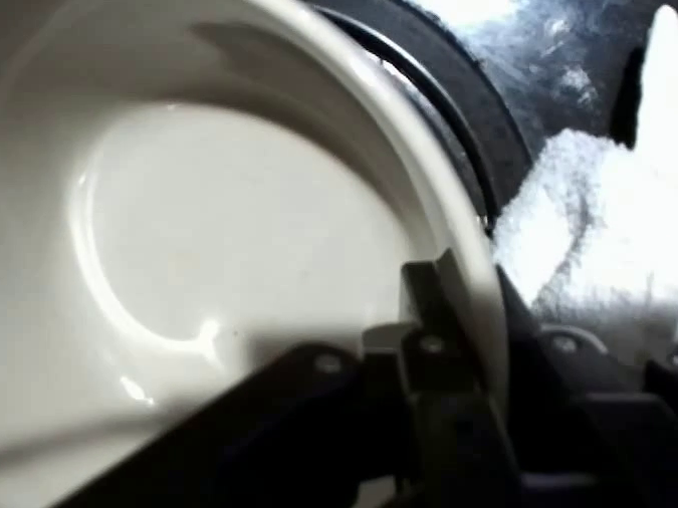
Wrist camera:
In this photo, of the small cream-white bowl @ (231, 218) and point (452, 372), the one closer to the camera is point (452, 372).
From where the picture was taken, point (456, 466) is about 9.1 cm away.
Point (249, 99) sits 19.1 cm from the camera.
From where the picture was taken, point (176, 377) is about 21.7 cm away.
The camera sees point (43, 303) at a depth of 20.4 cm.
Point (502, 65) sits 21.3 cm from the camera.
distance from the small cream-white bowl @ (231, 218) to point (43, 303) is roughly 5.7 cm
